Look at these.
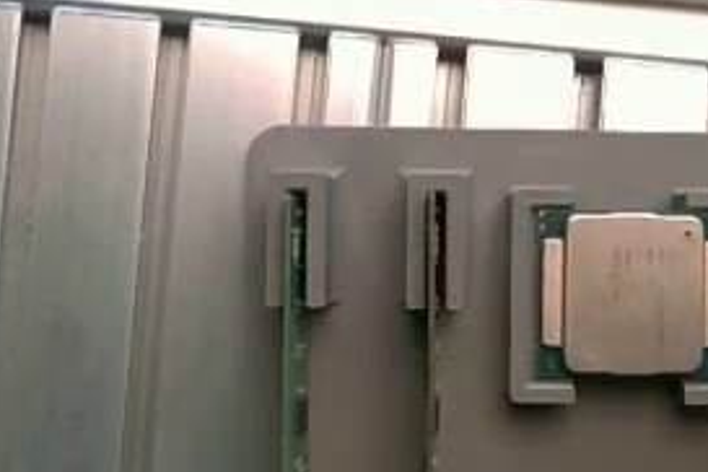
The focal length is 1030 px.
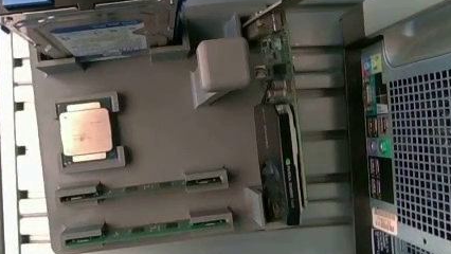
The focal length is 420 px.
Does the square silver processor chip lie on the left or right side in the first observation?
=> right
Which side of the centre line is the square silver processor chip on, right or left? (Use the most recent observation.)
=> left
